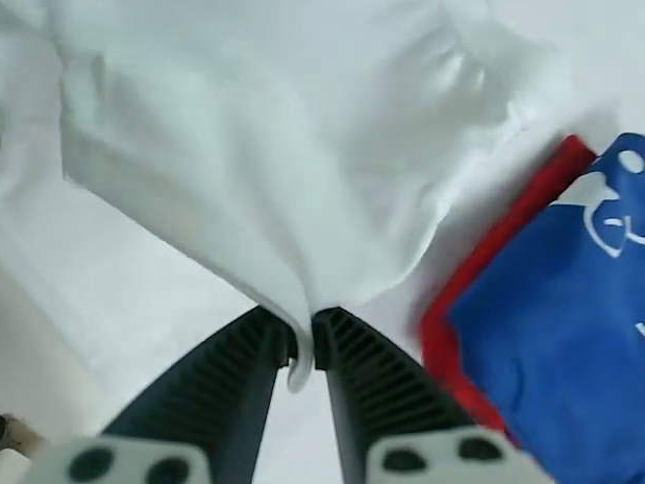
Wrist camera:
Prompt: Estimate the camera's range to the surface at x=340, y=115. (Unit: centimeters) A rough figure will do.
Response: Roughly 20 centimeters.

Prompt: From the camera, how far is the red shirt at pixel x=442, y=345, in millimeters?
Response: About 216 millimeters from the camera.

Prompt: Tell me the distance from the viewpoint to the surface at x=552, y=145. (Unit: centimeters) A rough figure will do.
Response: Estimated at 23 centimeters.

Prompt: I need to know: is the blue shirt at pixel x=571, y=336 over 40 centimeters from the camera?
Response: No

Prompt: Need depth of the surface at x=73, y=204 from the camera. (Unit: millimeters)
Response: Roughly 192 millimeters.

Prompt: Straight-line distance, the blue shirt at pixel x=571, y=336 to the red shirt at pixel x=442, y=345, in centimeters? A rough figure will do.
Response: The distance is about 6 centimeters.

